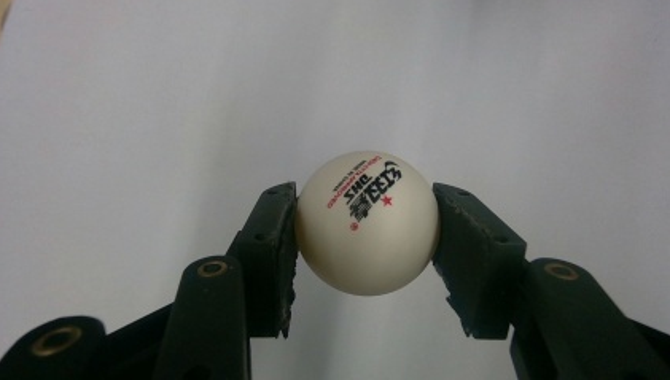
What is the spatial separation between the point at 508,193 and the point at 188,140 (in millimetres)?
205

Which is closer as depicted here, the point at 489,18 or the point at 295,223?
the point at 295,223

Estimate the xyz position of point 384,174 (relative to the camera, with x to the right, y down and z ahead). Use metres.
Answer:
(0.011, -0.004, 0.078)

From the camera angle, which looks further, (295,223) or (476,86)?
(476,86)

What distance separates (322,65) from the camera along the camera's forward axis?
8.94 inches

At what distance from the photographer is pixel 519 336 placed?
65 mm

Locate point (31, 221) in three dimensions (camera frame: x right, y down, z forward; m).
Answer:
(-0.215, 0.023, 0.242)

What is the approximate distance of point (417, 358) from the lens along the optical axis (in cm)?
19.2

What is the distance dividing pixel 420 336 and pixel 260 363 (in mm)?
95

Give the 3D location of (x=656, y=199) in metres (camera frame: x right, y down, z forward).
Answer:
(0.174, 0.005, 0.186)

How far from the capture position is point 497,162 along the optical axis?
201mm

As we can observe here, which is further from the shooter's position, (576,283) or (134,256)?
(134,256)

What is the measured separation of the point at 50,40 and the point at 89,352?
1.034 feet

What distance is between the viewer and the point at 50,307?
0.230 metres

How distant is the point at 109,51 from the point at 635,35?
0.347 meters

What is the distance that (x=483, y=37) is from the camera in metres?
0.214

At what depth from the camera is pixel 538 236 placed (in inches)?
7.56

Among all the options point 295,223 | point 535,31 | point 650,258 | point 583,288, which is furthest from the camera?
point 535,31

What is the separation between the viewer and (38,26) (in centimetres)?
26.7

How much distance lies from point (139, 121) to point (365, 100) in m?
0.159

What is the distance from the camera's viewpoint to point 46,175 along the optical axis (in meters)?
0.246

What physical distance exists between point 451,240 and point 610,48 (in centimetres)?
20.4

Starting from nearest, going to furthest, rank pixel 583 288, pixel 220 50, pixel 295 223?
pixel 583 288 → pixel 295 223 → pixel 220 50
